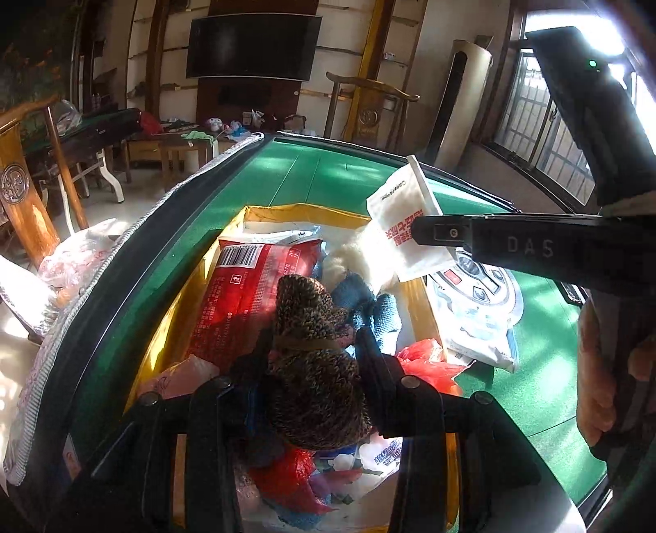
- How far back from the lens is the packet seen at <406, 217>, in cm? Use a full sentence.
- The packet seen at <406, 217> has a depth from the camera of 15.9 cm.
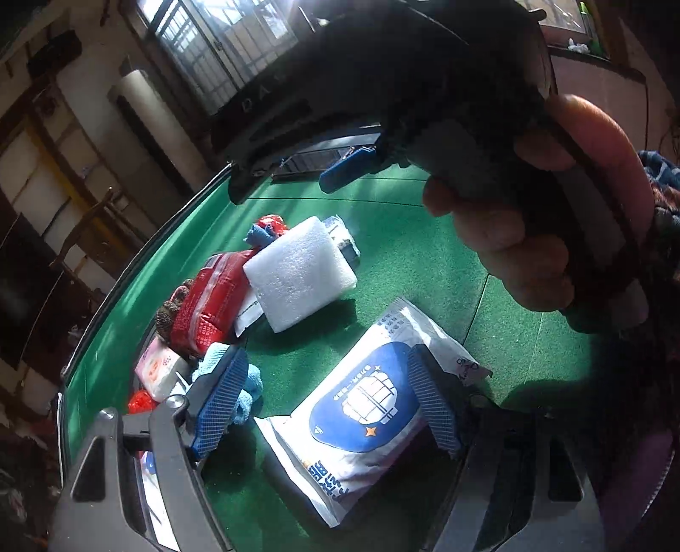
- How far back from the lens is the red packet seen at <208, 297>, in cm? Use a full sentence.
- The red packet seen at <208, 297> has a depth from the camera of 22.4 cm.
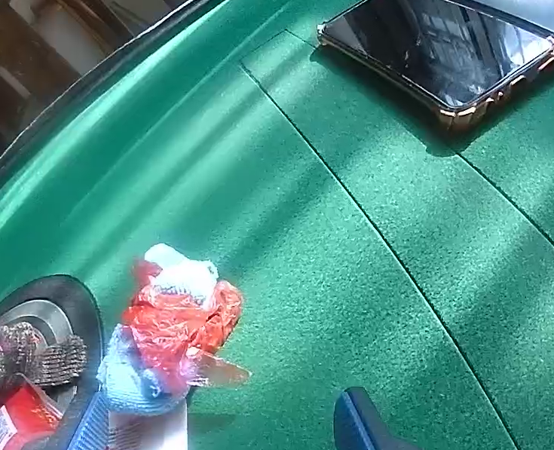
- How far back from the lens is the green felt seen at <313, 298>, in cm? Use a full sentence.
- The green felt seen at <313, 298> has a depth from the camera of 17.2 cm.
